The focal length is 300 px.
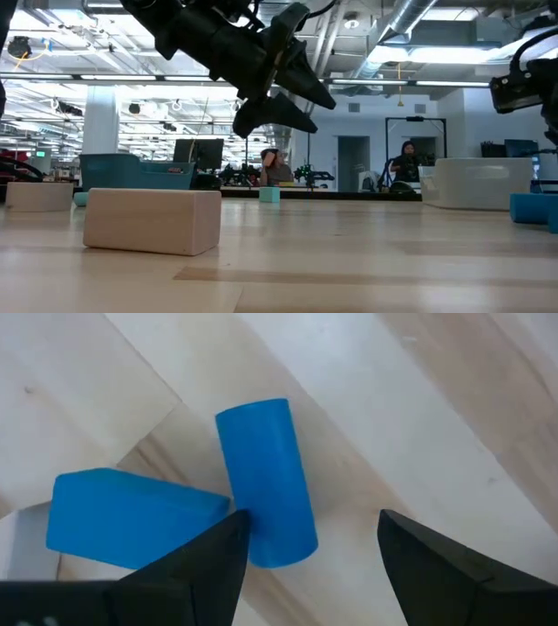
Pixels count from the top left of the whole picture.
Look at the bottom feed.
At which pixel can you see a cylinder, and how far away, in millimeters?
[265, 479], 109 millimeters

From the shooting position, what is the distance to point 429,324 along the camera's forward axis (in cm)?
12.6

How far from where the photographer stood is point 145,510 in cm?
11.2

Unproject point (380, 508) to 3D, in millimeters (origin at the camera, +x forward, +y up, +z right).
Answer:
(136, -18, 47)

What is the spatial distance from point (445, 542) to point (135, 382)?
0.444 ft

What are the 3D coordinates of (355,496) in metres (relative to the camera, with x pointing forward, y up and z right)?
(0.136, -0.013, 0.035)

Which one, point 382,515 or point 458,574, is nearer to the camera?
point 458,574

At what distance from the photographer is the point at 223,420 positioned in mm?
111

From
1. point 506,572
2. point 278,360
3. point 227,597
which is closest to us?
point 506,572

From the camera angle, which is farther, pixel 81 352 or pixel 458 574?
pixel 81 352

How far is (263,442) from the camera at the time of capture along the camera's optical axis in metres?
0.11

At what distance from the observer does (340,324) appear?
0.419ft

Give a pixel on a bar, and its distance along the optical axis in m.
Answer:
(127, 521), 0.112 m

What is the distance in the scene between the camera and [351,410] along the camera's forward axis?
132 mm

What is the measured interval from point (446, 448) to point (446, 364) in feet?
0.12

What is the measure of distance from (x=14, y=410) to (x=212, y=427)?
0.09m

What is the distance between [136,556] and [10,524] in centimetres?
5.2

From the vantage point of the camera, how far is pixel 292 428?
0.379ft

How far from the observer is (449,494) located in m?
0.13
